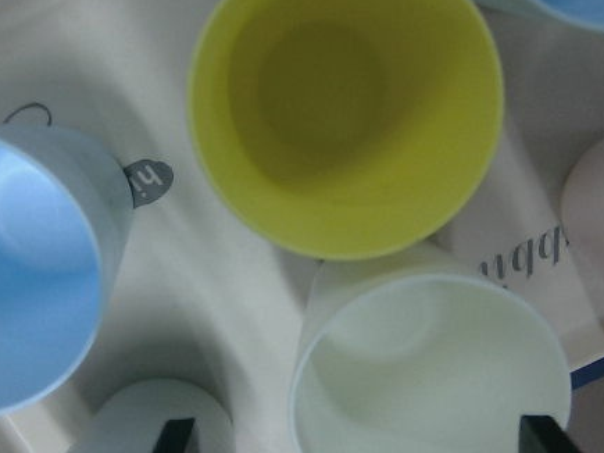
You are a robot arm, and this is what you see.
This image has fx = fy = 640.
How far back from the lens is the spot at pixel column 390, row 428?

8.4 inches.

How far is the spot at pixel column 114, row 191 from where the picture was taken?

7.8 inches.

How far into the scene is the spot at pixel column 297, row 7, counting from the camera?

7.9 inches.

Does the spot at pixel column 45, row 42 appear closer to the camera than the spot at pixel column 347, row 239 in this picture? (Y/N)

N.

